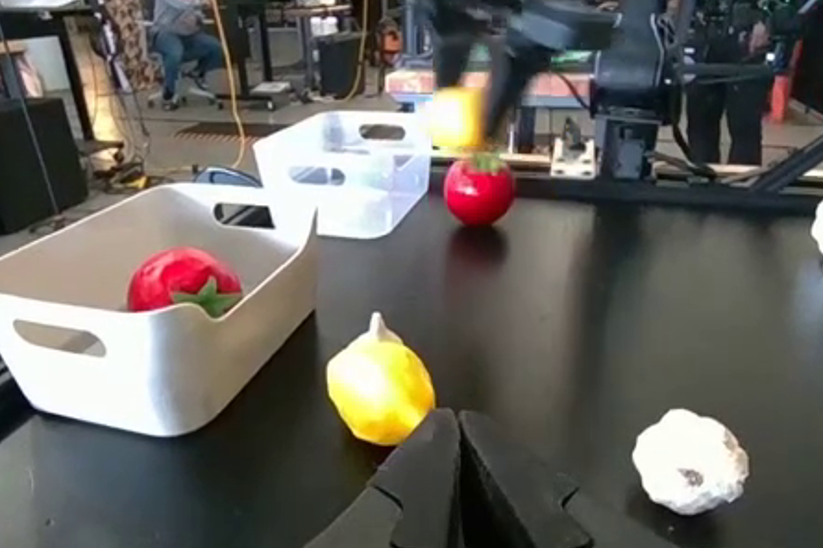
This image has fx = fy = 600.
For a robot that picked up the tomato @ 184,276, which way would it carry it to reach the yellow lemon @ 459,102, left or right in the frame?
Right
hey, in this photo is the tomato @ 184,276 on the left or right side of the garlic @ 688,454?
Left
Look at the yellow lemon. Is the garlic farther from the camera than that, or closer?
Closer
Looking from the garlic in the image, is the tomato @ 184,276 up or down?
Up
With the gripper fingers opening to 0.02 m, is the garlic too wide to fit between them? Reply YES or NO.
YES
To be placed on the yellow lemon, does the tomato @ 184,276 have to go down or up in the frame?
Up
